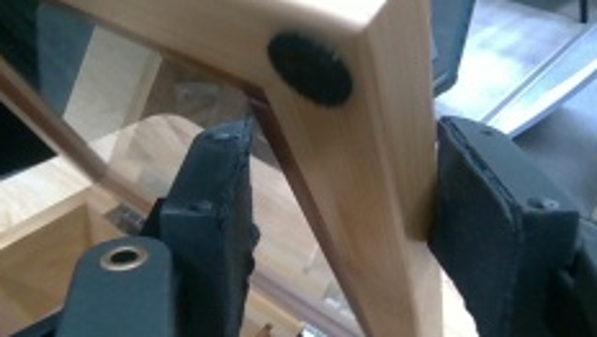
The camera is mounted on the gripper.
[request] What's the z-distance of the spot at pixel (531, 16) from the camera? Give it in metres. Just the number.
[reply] 2.81
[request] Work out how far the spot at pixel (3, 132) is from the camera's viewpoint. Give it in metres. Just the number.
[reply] 1.14
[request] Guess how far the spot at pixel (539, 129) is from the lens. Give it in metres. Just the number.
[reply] 1.89
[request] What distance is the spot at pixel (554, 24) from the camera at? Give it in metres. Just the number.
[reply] 2.74
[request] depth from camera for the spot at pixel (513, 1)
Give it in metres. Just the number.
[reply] 2.99
